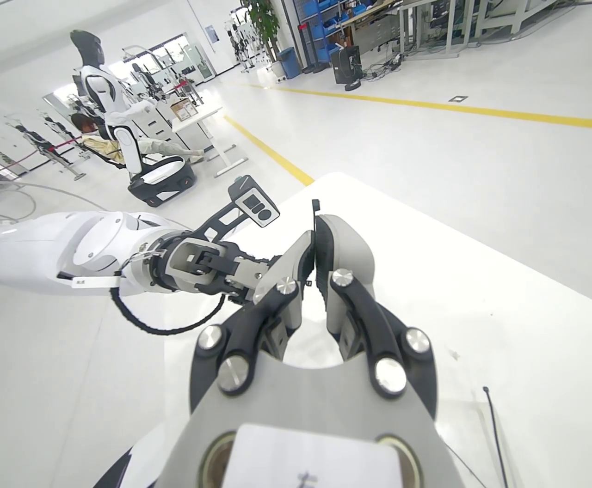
[INFO] farther one between pixel (451, 55) and pixel (510, 168): pixel (451, 55)
[INFO] lens-to-pixel (510, 255) distance (m): 0.98
[INFO] camera depth of pixel (357, 27) (m): 3.29
[INFO] closer: pixel (400, 38) or pixel (469, 214): pixel (469, 214)
[INFO] d(pixel (510, 255), pixel (357, 27)) (m): 4.06
